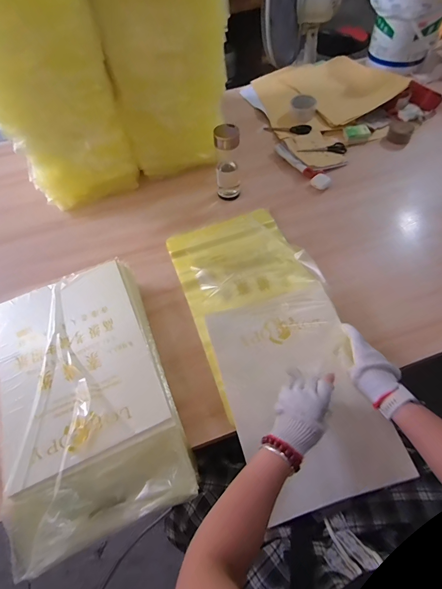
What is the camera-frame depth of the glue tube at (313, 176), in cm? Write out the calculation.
Edges: (274, 148), (328, 187)
Physical size across the view ≈ 20.6 cm
Size in the image = sqrt((328 - 274)^2 + (187 - 148)^2) = 67 px
Focal length ≈ 310 px
Depth = focal length * physical size / size in the image = 310 * 20.6 / 67 = 95.3 cm
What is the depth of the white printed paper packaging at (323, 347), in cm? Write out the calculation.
Edges: (272, 298), (342, 500)
Physical size across the view ≈ 39.0 cm
Size in the image = sqrt((342 - 272)^2 + (500 - 298)^2) = 214 px
Depth = focal length * physical size / size in the image = 310 * 39.0 / 214 = 56.5 cm
